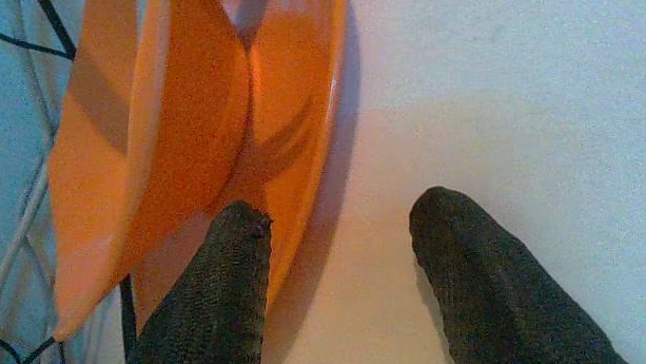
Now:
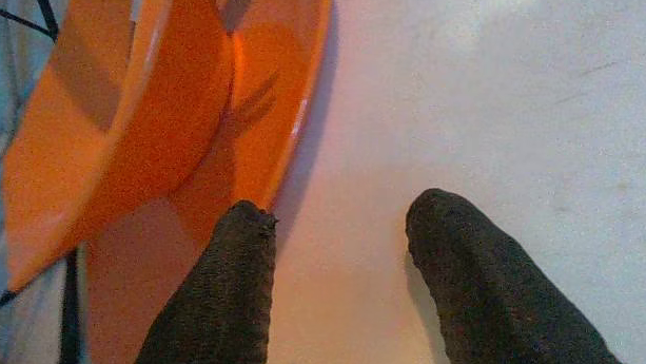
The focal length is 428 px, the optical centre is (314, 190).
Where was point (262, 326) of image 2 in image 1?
on the gripper
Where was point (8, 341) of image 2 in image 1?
[82, 355]
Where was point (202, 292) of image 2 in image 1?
on the gripper
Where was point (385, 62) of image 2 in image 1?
[418, 68]
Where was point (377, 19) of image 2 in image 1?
[404, 16]
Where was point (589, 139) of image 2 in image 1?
out of view
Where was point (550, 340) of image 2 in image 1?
on the gripper
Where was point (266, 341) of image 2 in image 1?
on the gripper
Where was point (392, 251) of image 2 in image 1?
hidden
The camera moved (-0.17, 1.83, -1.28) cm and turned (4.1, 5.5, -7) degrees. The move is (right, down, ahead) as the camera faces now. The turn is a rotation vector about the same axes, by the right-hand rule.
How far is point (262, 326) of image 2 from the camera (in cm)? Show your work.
In image 1: it moves with the camera, so can't triangulate
Depth by eye ≈ 7.6 cm
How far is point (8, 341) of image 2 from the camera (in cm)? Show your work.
In image 1: (82, 355)
Lens distortion: small
Without the rotation = (82, 355) rotated by (-4.1, -5.5, 7) degrees = (-5, 368)
Disparity in y = 368 - 341 = 27 px
Pixels from centre = 368 - 190 = 178 px
Depth = (focal length × move down - pixels from centre × move ahead) / disparity = (428 × 1.83 - 178 × (-1.28)) / 27 = (783.24 - (-227.84)) / 27 = 1011.08 / 27 = 37.4 cm
